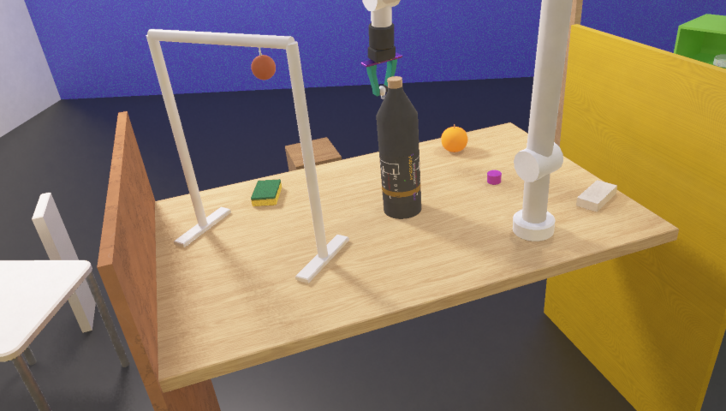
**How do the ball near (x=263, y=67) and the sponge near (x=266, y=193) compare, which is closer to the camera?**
The ball is nearer the lens.

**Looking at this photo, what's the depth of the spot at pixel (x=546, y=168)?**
Roughly 1.1 metres from the viewpoint.

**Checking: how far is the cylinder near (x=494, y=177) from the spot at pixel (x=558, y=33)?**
My estimate is 0.5 metres.

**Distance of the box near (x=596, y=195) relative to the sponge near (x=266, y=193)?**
Around 0.8 metres, point to point.

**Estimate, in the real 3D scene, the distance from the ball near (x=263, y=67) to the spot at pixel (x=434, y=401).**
Around 1.3 metres.

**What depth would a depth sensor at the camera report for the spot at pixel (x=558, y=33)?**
Roughly 1.0 metres.

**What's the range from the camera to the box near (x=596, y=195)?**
1.3 metres from the camera.

